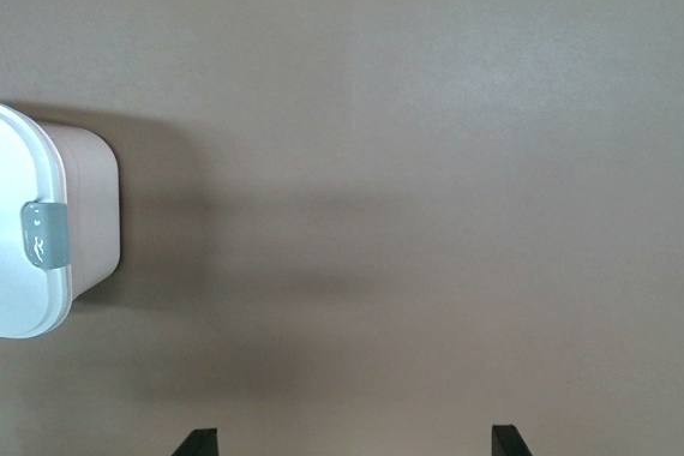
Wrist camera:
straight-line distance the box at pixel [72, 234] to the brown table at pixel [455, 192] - 42.2 centimetres
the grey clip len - 6.4 centimetres
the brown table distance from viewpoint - 56.6 centimetres
